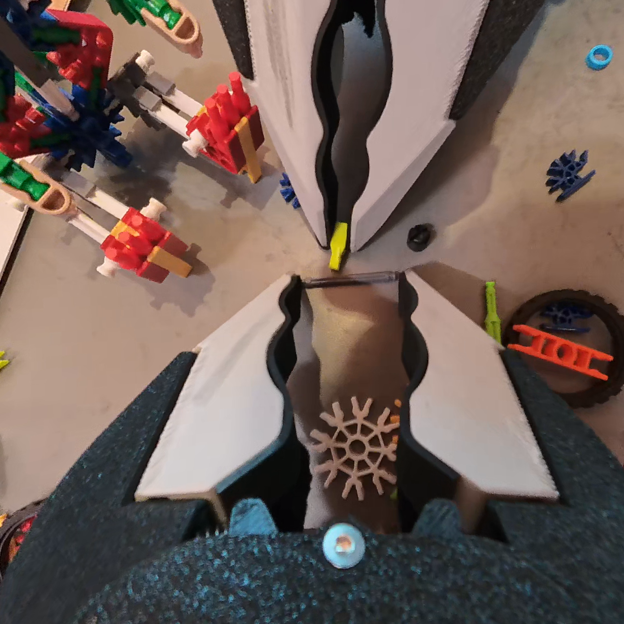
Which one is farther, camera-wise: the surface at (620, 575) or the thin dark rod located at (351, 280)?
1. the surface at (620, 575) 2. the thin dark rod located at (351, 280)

2

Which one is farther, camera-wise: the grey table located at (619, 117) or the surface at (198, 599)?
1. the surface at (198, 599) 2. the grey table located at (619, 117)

2

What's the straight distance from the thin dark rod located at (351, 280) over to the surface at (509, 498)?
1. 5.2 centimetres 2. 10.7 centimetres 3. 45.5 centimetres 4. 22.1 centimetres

2

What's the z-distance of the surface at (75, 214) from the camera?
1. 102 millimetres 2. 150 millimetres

2

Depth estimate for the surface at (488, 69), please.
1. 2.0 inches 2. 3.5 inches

2

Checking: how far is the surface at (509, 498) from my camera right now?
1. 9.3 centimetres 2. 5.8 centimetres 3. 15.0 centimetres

2

